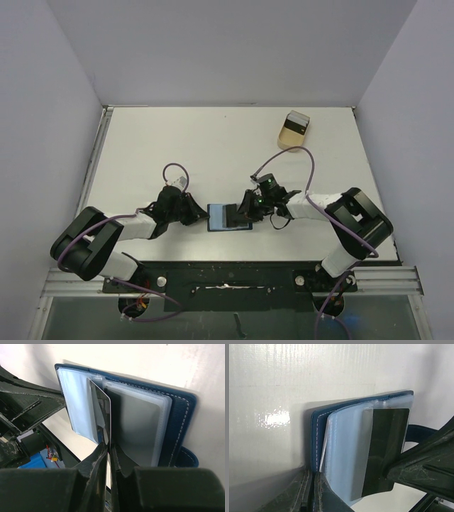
Is the closest approach of the TCP's axis to the card @ (383, 450) within 37 millimetres?
No
How far is the card @ (383, 450) in front of your fingers, counting only the gripper's forward direction? A rough figure will do.
About 47 millimetres
